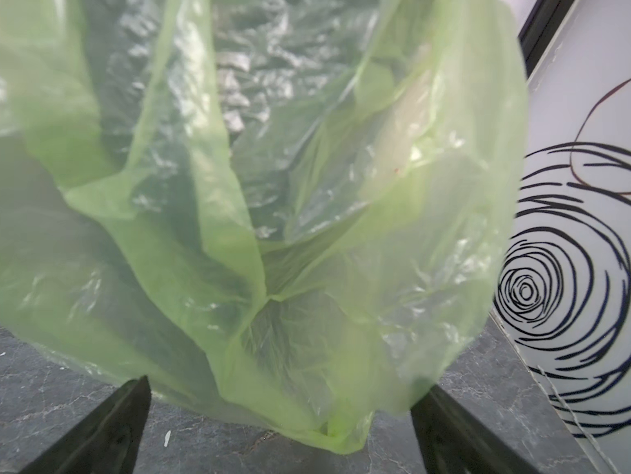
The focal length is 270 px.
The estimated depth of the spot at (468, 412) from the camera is 83 mm.
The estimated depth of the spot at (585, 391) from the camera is 327 mm.
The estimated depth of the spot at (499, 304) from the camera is 441 mm.
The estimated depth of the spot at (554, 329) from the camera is 367 mm.
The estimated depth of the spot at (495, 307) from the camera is 448 mm.
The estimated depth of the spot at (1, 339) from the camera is 185 mm.
